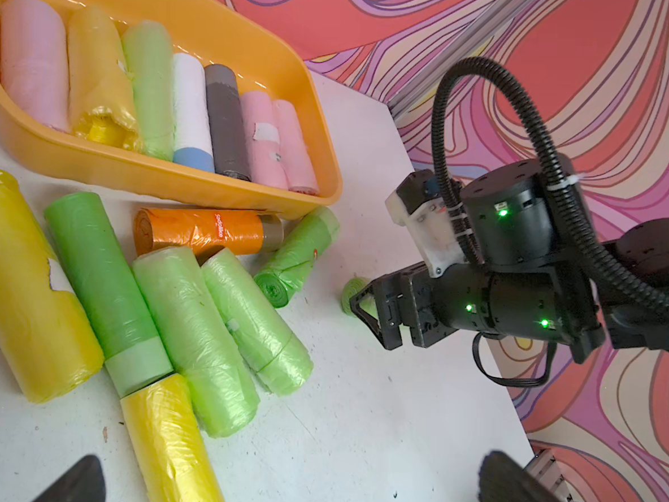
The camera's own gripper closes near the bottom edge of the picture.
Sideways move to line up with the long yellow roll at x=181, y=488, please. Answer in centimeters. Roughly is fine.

left by 7 cm

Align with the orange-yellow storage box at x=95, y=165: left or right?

left

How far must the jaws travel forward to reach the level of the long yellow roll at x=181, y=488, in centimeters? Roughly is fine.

10 cm

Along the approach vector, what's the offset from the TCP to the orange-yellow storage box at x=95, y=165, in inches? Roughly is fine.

9 in

